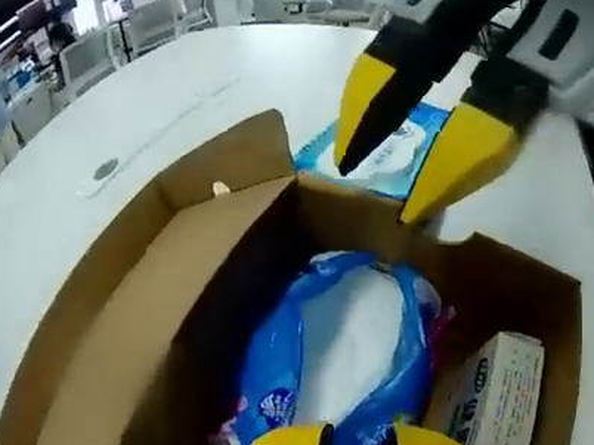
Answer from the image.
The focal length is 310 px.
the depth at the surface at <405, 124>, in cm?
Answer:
I'd say 26.4 cm.
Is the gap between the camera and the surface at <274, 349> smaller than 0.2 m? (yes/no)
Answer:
Yes.
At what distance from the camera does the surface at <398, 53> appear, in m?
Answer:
0.102 m, roughly.
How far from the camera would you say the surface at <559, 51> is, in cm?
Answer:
Around 6.1 cm.
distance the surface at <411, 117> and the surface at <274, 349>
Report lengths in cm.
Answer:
roughly 24.5 cm
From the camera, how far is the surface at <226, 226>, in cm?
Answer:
15.4 cm from the camera.
